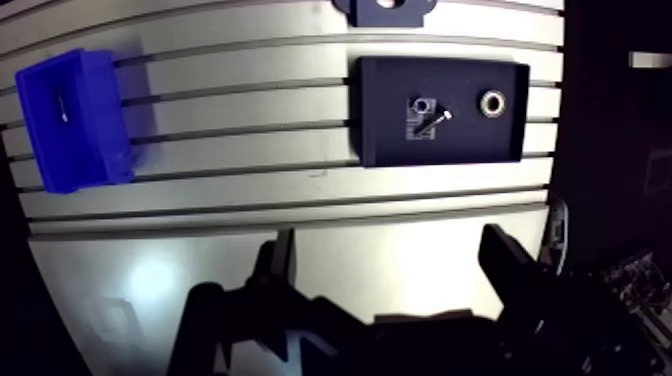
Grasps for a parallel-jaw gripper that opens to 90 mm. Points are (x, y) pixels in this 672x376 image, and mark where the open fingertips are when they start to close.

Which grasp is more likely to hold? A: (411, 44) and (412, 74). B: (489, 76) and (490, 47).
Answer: B

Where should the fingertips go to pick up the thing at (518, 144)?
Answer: [[498, 99], [532, 109]]

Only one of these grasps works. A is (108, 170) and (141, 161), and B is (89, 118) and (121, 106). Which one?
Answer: B

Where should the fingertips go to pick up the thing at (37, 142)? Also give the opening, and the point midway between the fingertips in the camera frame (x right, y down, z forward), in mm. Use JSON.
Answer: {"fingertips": [[83, 100], [119, 85]], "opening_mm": 52, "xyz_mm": [-243, -109, 363]}

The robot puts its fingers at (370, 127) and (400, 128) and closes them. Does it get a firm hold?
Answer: No

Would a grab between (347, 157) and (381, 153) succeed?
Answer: No

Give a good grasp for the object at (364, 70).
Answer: [[347, 110], [379, 110]]

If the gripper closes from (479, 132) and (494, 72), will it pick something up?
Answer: Yes

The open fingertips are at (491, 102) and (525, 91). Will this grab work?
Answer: No

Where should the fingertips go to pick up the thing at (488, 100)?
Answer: [[487, 81], [493, 121]]

